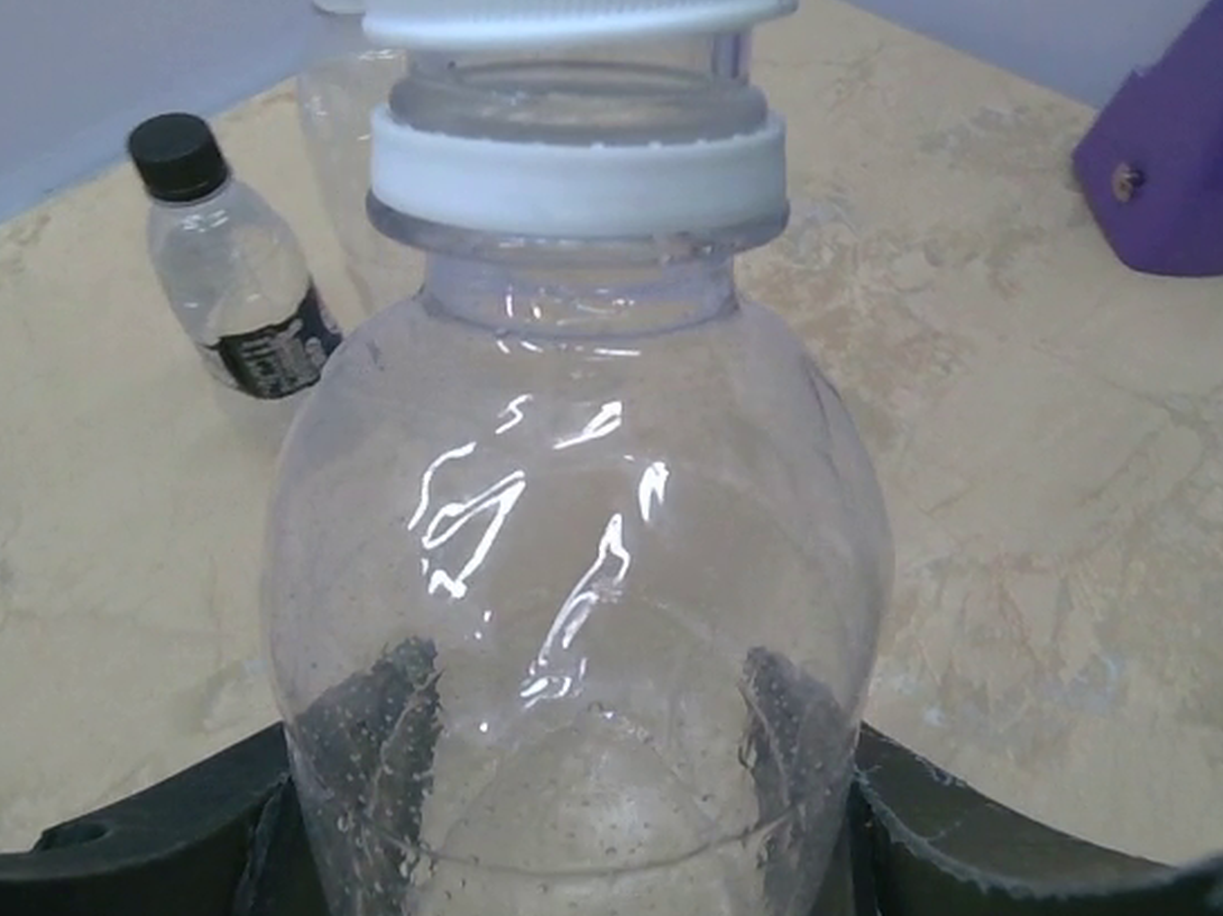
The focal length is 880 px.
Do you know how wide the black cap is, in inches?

Approximately 1.1 in

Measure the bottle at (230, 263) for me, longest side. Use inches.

Approximately 4.6 in

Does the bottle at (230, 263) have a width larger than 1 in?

Yes

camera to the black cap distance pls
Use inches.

Approximately 11.9 in

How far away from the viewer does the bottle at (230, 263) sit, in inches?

Approximately 13.2 in

